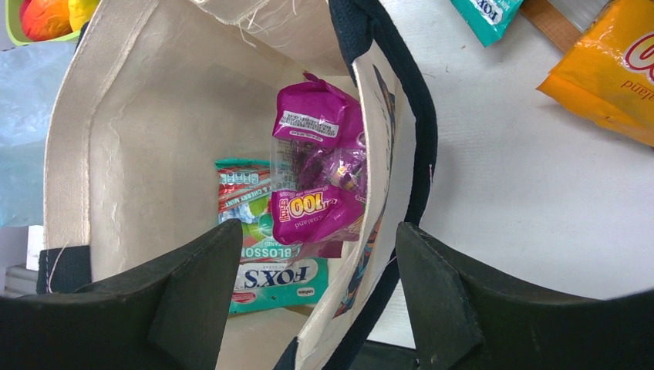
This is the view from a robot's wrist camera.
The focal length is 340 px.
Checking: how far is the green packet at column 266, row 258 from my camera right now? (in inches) 14.6 inches
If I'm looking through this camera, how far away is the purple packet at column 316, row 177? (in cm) 32.0 centimetres
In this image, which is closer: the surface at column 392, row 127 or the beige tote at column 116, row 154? the surface at column 392, row 127
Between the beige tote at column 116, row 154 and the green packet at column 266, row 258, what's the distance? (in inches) 7.1 inches
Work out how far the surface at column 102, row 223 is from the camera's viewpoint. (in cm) 25.9 centimetres
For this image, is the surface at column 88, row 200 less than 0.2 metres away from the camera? no
